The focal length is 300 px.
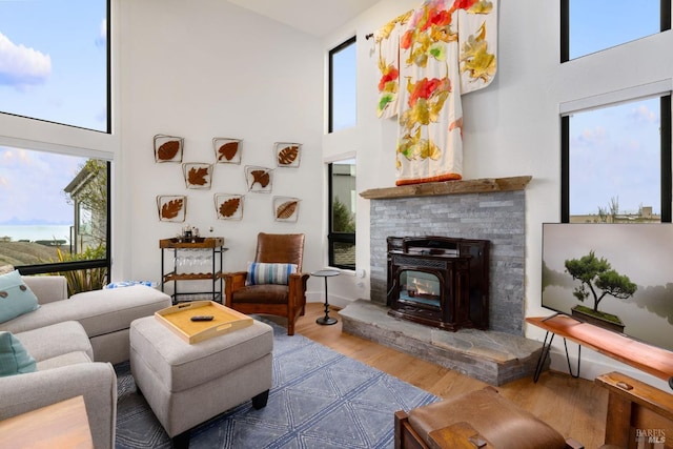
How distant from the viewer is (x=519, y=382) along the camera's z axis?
224 centimetres

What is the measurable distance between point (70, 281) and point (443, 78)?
4.36 meters

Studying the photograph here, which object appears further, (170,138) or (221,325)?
(170,138)

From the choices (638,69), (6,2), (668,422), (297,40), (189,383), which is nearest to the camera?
(668,422)

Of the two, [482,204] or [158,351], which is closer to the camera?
[158,351]

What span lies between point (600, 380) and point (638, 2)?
2.63 metres

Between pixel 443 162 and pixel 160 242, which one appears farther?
pixel 160 242

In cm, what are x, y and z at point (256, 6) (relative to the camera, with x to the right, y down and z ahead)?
(-107, -289, 404)

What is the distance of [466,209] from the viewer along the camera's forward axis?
2881 mm

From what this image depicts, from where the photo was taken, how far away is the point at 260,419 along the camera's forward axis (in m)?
1.81

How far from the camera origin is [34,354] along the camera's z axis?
1632 mm

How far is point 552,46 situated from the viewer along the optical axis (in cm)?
245

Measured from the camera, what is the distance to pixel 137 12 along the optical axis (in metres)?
3.56

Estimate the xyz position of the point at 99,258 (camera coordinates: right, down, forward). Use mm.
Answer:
(-2669, 379, 3428)

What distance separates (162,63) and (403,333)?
411cm

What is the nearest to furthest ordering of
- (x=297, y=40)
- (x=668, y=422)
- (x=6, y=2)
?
(x=668, y=422) < (x=6, y=2) < (x=297, y=40)

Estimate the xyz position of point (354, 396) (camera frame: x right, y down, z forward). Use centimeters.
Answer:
(12, 116, 204)

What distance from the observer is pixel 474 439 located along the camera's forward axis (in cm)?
99

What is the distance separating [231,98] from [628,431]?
4616 millimetres

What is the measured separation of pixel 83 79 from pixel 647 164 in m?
5.20

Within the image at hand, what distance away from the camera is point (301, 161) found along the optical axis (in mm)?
4410

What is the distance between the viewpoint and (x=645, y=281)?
162 cm

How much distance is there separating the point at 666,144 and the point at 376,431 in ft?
8.68
